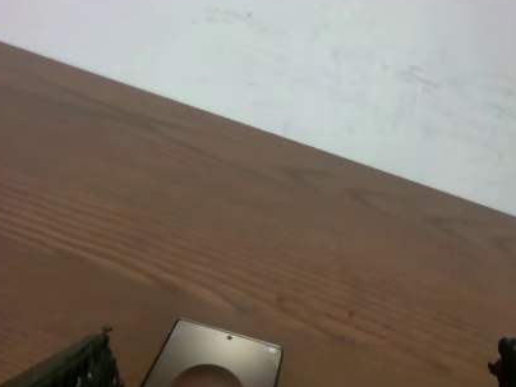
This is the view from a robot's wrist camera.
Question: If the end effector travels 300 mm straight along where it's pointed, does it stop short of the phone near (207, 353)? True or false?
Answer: False.

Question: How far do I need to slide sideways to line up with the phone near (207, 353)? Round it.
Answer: Left 7 cm.

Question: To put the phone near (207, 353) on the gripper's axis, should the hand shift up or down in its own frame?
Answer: Down.

